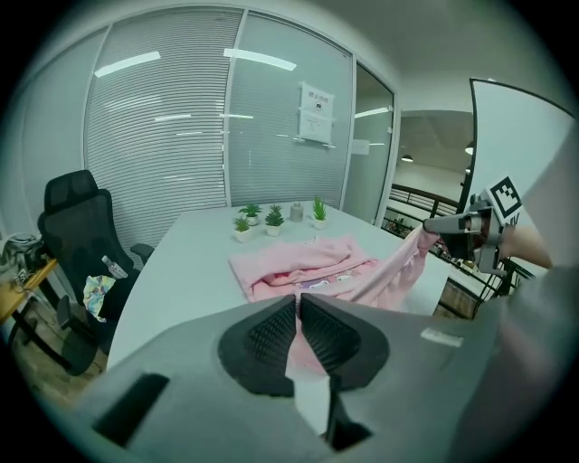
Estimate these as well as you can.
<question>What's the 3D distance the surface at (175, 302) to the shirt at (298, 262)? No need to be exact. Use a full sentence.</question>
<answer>Taking depth into account, the surface at (175, 302) and the shirt at (298, 262) are 306 mm apart.</answer>
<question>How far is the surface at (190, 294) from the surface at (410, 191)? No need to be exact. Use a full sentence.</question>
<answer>A string stretched from the surface at (190, 294) to the surface at (410, 191) would measure 2559 mm.</answer>
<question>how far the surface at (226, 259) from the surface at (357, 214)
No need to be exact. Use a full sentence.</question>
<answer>The distance separating the surface at (226, 259) and the surface at (357, 214) is roughly 1940 mm.</answer>
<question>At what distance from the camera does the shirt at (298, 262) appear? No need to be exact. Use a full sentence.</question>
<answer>The shirt at (298, 262) appears at a camera distance of 336 mm.</answer>
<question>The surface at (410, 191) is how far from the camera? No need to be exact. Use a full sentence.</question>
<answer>The surface at (410, 191) sits 1672 mm from the camera.</answer>
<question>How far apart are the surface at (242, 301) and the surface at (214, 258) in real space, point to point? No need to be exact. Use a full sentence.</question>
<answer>The distance of the surface at (242, 301) from the surface at (214, 258) is about 191 mm.</answer>
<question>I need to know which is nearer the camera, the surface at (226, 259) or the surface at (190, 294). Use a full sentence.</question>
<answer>Looking at the surface at (226, 259) and the surface at (190, 294), what sits nearer the lens is the surface at (190, 294).</answer>
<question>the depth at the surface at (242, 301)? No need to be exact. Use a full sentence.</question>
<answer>Looking through the camera, the surface at (242, 301) is about 259 mm away.</answer>
